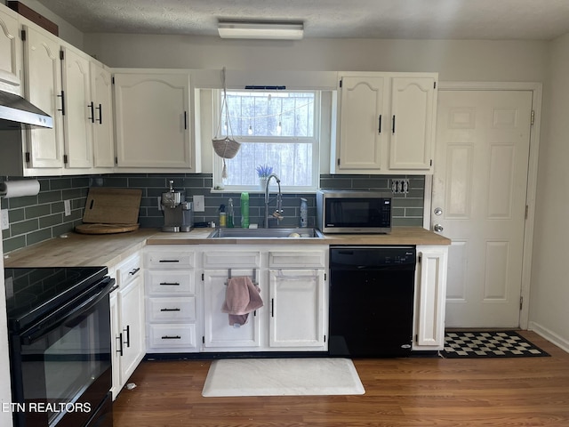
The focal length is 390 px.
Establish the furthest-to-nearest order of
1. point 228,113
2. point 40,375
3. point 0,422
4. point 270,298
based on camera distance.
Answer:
1. point 228,113
2. point 270,298
3. point 40,375
4. point 0,422

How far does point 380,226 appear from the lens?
2.92 metres

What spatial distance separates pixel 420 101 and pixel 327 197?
3.32 feet

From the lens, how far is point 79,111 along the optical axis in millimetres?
2430

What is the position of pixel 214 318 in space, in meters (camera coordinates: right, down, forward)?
(-0.49, 0.75, 2.79)

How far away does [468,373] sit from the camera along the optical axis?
2709mm

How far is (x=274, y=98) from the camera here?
10.9 feet

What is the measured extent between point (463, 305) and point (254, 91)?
8.34 ft

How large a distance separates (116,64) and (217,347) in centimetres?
234

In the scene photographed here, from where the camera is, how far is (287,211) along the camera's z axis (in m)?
3.33

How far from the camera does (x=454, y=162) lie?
3299mm

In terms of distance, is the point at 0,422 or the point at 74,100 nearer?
the point at 0,422

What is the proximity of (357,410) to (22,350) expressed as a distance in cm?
176

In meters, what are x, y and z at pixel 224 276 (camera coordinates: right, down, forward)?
(-0.42, 0.44, 2.76)

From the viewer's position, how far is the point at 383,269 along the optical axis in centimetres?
276

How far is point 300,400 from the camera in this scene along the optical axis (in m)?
2.37

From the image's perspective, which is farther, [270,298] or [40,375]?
[270,298]

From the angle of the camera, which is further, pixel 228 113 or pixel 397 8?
pixel 228 113

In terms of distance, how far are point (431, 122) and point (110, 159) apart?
241 cm

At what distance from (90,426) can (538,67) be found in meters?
3.92

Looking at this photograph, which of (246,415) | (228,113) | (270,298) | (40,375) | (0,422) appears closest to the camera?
(0,422)

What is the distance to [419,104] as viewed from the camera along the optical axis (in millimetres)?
2975

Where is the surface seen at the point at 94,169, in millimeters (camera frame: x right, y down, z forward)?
(-1282, -297, 2658)
